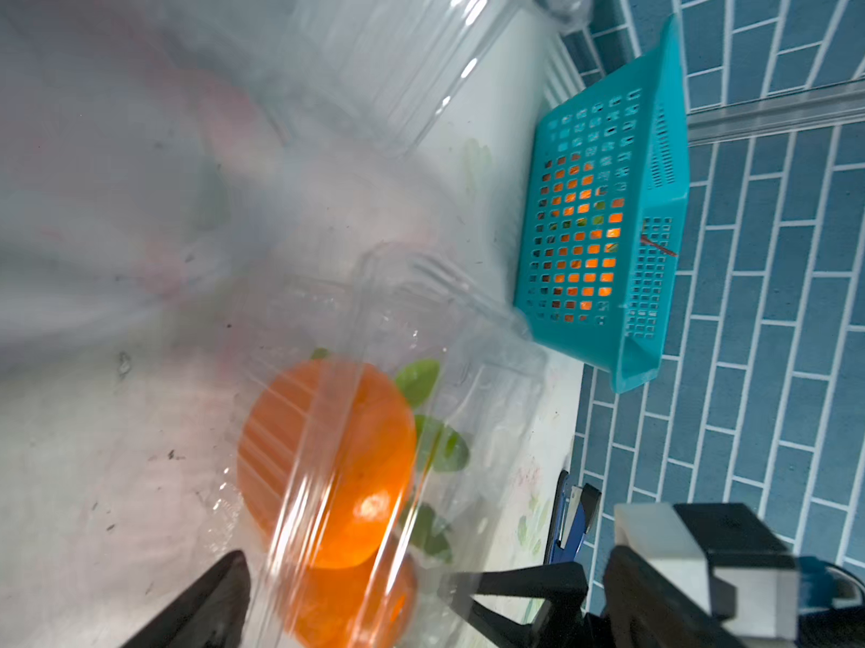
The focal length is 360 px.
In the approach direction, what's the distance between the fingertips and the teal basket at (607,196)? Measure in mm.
239 mm
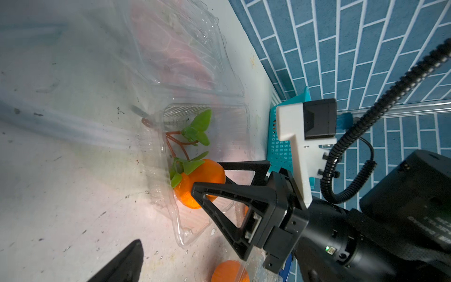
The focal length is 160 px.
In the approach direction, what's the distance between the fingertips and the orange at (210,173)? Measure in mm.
88 mm
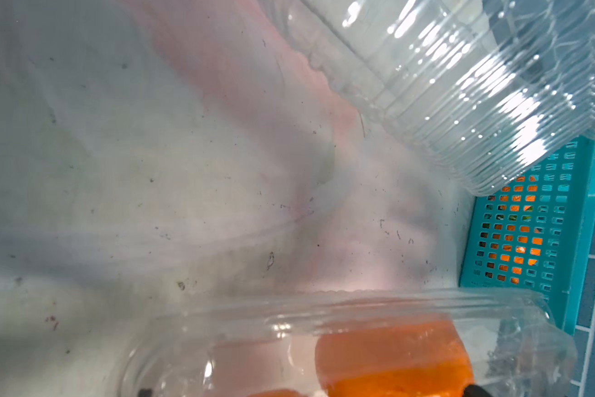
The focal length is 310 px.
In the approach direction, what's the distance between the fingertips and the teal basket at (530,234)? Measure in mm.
219 mm
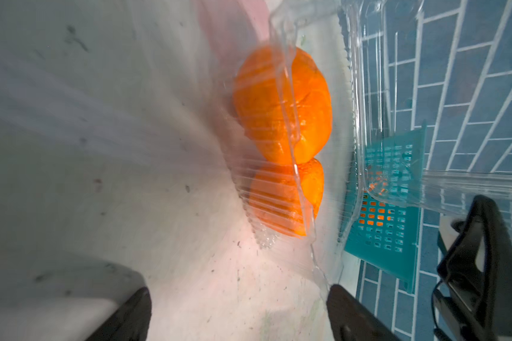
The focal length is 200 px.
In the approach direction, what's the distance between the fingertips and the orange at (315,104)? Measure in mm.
44 mm
